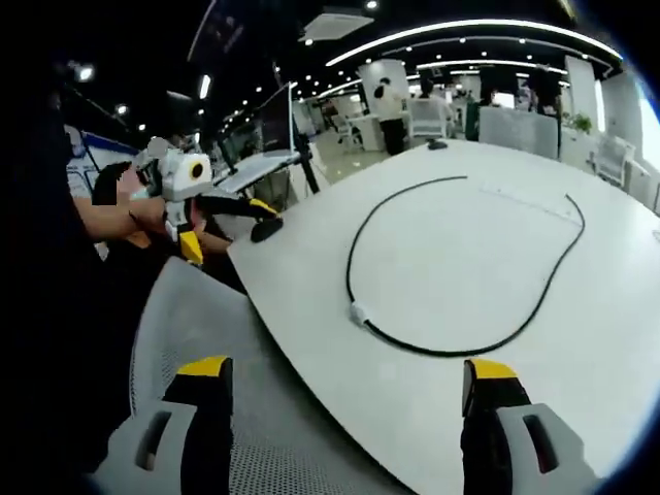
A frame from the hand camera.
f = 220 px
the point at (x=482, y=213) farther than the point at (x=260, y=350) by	114 millimeters
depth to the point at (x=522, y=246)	288 millimeters
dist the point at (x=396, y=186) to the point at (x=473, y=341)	493 millimeters
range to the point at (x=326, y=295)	336 millimeters
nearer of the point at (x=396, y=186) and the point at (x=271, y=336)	the point at (x=271, y=336)
